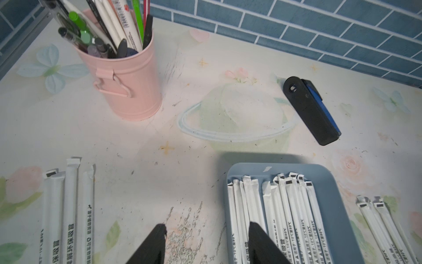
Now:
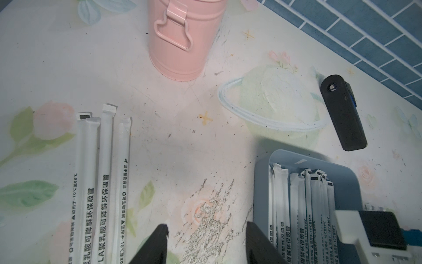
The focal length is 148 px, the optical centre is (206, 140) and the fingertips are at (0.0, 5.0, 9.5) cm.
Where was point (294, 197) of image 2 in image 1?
[269, 207]
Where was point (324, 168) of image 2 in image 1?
[297, 169]
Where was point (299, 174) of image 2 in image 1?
[270, 181]
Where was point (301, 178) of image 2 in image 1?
[273, 185]
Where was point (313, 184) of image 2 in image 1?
[288, 189]
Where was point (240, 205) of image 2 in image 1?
[212, 226]
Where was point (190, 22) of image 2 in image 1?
[120, 76]
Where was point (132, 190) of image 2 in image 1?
[98, 234]
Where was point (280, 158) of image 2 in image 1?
[244, 171]
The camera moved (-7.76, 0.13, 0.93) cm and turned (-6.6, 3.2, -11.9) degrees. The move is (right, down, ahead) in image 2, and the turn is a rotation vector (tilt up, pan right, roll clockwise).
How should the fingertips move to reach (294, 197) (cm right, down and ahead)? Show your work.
Match in image 1: (269, 207)
Lens distortion: small
With the camera's turn undone = (269, 207) rotated by (6.6, -3.2, 11.9) degrees = (244, 196)
Shift in x = 244 - 294 = -50 px
Pixels from centre = 244 - 206 = 38 px
Depth = (focal length * move right - pixels from centre * move ahead) / shift = (148 * (-7.76) - 38 * 0.93) / (-50) = (-1148.48 - 35.34) / (-50) = -1183.82 / (-50) = 23.7 cm
Right of the camera ≈ 14.1 cm
Down from the camera ≈ 8.5 cm
Offset = (right, down, depth) - fingertips = (14.1, 8.5, 23.7) - (0.0, 5.0, 9.5) = (14.1, 3.5, 14.2) cm
Between the fingers? no
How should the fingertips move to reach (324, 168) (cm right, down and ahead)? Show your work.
Match in image 1: (297, 169)
Lens distortion: small
With the camera's turn undone = (297, 169) rotated by (6.6, -3.2, 11.9) degrees = (278, 167)
Shift in x = 278 - 324 = -46 px
Pixels from centre = 278 - 206 = 72 px
Depth = (focal length * move right - pixels from centre * move ahead) / shift = (148 * (-7.76) - 72 * 0.93) / (-46) = (-1148.48 - 66.96) / (-46) = -1215.44 / (-46) = 26.4 cm
Right of the camera ≈ 21.2 cm
Down from the camera ≈ 4.5 cm
Offset = (right, down, depth) - fingertips = (21.2, 4.5, 26.4) - (0.0, 5.0, 9.5) = (21.2, -0.5, 16.9) cm
Between the fingers? no
